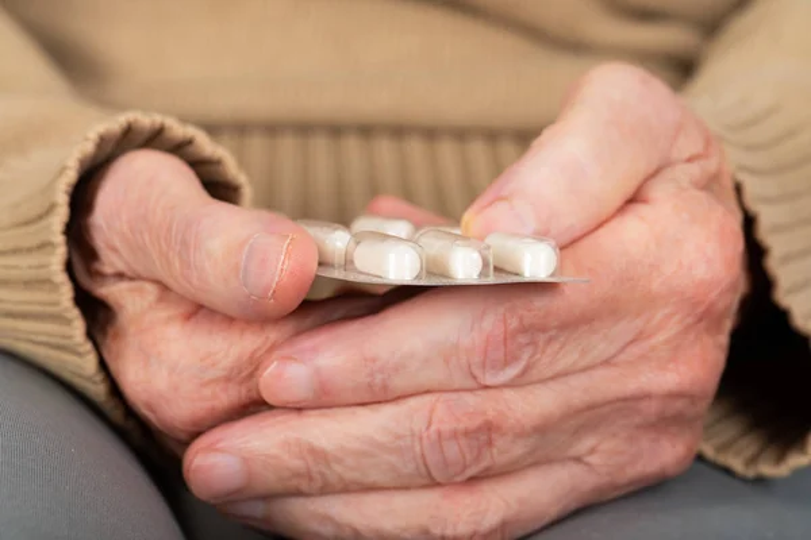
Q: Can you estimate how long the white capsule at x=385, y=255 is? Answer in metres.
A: Maybe 0.019 m.
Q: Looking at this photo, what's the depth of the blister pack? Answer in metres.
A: It's about 0.335 m away.
